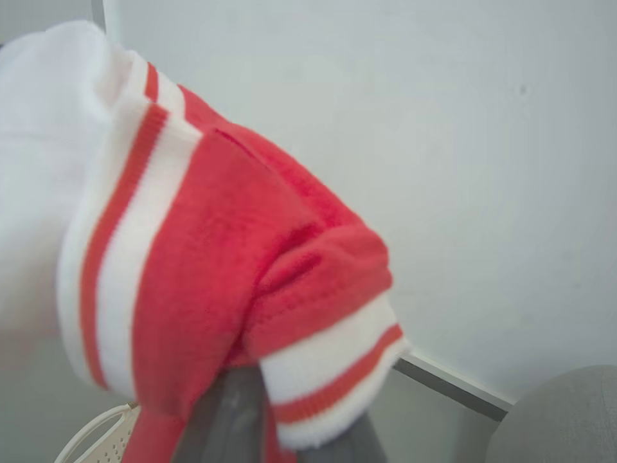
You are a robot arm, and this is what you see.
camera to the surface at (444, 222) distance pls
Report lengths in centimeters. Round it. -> Maybe 55 cm.
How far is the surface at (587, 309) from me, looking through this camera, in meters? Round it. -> I'd estimate 0.47 m.
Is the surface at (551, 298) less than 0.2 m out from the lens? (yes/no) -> no
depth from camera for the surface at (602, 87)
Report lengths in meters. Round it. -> I'd say 0.40 m.
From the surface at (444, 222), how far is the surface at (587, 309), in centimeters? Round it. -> 24 cm or so.
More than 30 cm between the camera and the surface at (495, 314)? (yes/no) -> yes
